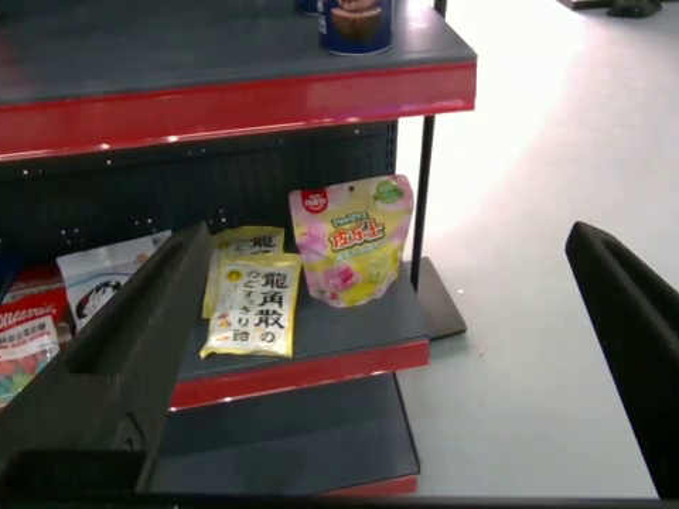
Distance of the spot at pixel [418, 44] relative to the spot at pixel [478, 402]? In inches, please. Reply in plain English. A string stretched from the spot at pixel [478, 402] to the spot at pixel [418, 44] would measure 42.0 in.
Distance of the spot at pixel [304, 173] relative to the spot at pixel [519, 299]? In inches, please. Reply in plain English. A string stretched from the spot at pixel [519, 299] to the spot at pixel [304, 173] would measure 37.6 in.
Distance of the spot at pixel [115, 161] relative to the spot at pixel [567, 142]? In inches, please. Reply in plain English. A string stretched from the spot at pixel [567, 142] to the spot at pixel [115, 161] would measure 76.0 in.
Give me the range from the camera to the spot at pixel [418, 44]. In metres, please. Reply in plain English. Looking through the camera, the spot at pixel [418, 44] is about 0.408 m away.
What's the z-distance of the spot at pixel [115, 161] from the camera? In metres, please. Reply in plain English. The z-distance from the camera to the spot at pixel [115, 161] is 0.748 m.
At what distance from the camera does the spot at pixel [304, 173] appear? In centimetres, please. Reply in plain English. The range from the camera to the spot at pixel [304, 173] is 84.1 cm.
